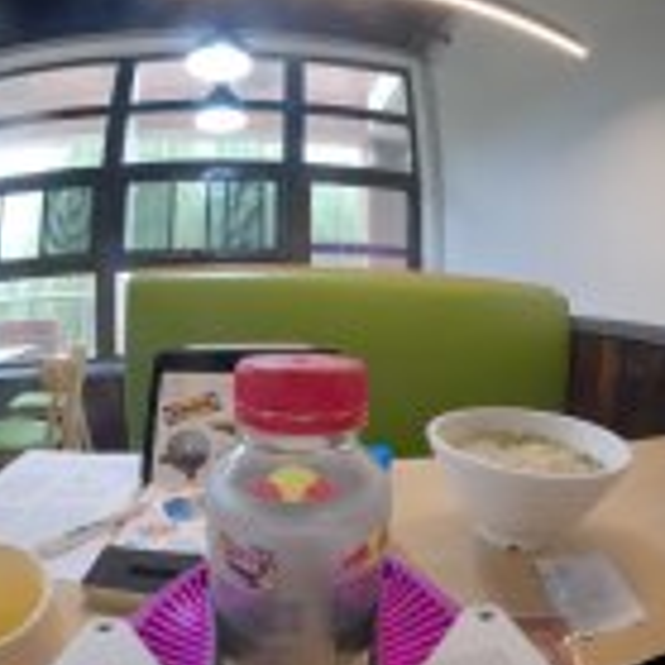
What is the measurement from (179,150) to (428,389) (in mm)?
2248

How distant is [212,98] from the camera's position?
2002 millimetres

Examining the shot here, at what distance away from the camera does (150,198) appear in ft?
7.947

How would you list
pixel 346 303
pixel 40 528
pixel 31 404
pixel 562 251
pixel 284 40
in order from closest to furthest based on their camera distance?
1. pixel 40 528
2. pixel 346 303
3. pixel 562 251
4. pixel 31 404
5. pixel 284 40

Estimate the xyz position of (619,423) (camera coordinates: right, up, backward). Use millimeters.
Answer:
(821, -216, -951)

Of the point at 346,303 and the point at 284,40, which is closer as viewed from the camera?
the point at 346,303

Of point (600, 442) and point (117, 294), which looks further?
point (117, 294)

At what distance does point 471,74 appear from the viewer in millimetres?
1916

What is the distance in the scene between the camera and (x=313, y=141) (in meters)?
2.599

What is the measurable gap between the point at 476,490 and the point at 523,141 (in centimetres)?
179.8

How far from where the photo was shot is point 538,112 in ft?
4.749

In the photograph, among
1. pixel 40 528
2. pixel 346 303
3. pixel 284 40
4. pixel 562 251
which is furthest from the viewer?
pixel 284 40

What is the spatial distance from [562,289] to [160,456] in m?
1.506

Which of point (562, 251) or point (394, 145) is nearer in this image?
point (562, 251)

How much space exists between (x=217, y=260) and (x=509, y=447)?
2.400 meters

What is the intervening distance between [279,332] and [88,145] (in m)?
2.285

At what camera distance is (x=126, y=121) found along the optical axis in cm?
232.0

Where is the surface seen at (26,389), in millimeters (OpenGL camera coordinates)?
(-1821, -278, -1994)

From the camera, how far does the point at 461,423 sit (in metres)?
0.418

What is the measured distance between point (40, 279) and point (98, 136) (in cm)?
105.9

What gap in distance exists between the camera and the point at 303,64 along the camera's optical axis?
253.6cm

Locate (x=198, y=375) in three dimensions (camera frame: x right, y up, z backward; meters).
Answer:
(-0.179, -0.055, -0.540)

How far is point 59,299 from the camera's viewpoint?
2.321m
